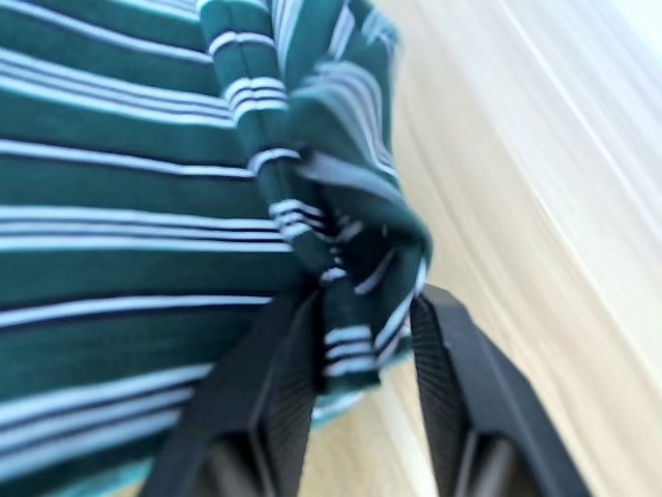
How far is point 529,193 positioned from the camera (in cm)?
18.3

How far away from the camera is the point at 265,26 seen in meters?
0.12

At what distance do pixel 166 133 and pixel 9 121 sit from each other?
4.1 centimetres

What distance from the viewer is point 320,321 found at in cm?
8.3

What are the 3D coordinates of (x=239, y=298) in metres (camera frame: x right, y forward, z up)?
(-0.028, 0.091, -0.010)

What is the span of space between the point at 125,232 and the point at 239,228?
0.104 ft

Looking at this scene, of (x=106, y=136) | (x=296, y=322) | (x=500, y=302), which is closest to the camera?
(x=296, y=322)

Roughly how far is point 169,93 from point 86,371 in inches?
3.58

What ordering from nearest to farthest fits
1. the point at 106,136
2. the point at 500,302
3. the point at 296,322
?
the point at 296,322 < the point at 106,136 < the point at 500,302

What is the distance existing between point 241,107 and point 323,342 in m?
0.08

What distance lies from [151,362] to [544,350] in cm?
15.6

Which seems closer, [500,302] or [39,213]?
[39,213]

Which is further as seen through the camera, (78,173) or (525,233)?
(525,233)

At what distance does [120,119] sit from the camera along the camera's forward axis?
101mm

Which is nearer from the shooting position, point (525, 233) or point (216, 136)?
point (216, 136)

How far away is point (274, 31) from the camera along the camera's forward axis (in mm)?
117

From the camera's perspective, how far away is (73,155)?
93mm

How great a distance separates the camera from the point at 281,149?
3.96 inches

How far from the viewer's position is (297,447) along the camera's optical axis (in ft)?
0.23

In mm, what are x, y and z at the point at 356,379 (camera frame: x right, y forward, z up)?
(5, 77, -28)

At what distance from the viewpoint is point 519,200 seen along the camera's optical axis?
6.98 inches

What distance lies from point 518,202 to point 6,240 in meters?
0.21

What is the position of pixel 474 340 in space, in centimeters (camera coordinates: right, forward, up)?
(2.9, 6.6, -1.6)
